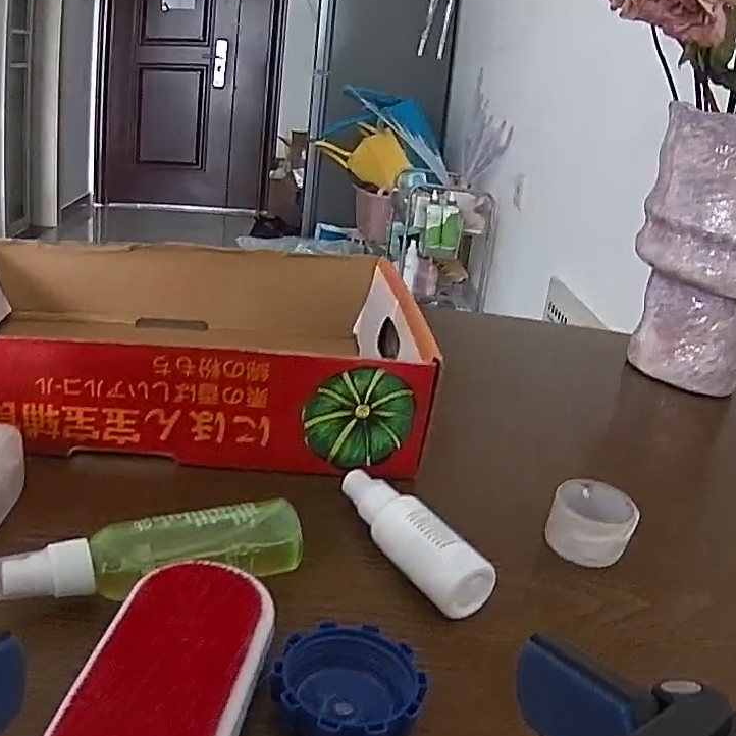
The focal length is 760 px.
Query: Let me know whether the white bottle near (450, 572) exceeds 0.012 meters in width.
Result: Yes
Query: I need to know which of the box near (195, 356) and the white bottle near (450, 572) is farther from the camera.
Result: box
